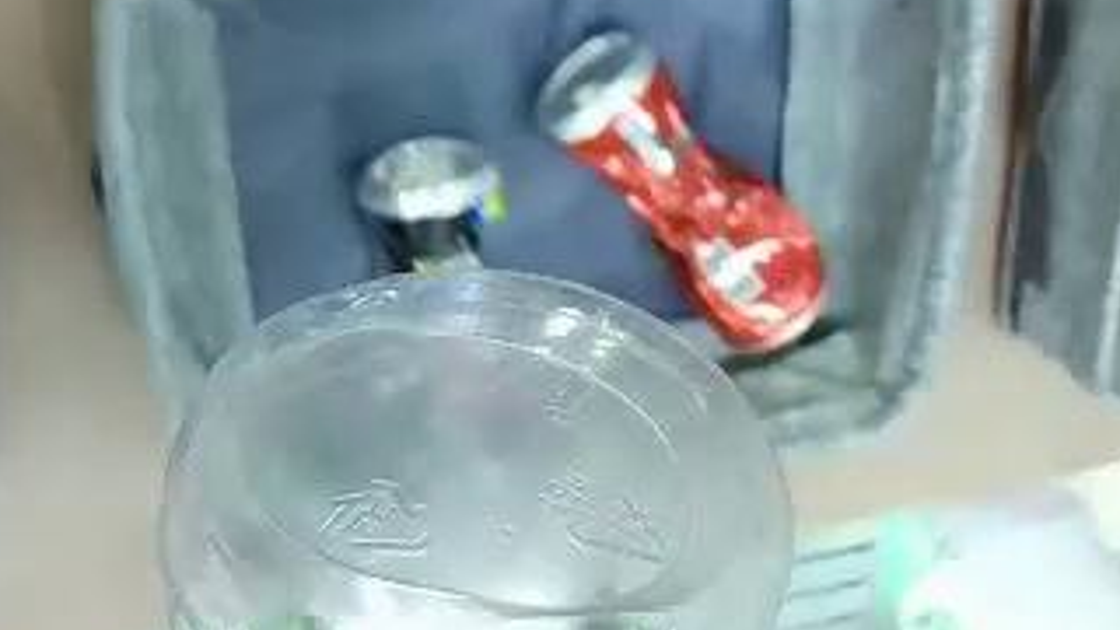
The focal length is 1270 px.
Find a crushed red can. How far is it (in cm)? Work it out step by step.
Pixel: (747, 257)
Edges: (570, 52), (806, 328)
Apparent size = sqrt((806 - 570)**2 + (328 - 52)**2) = 363 px
True size ~ 13.5 cm
Depth = focal length * true size / apparent size = 1270 * 13.5 / 363 = 47.2 cm
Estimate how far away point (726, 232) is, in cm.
44.1
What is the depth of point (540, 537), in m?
0.097
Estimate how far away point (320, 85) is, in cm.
42.8
